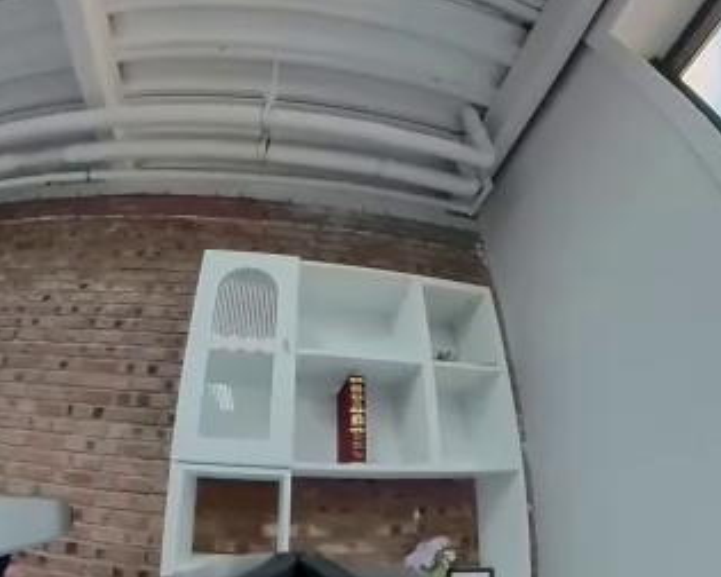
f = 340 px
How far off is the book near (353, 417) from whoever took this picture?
Close to 0.930 meters.
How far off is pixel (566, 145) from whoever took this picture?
Close to 1.383 meters.
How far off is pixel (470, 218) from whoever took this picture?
Close to 2.002 meters.
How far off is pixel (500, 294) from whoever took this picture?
Close to 1.701 meters.
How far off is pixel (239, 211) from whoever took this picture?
Close to 1.610 meters.
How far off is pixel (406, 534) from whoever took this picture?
Close to 0.977 meters.
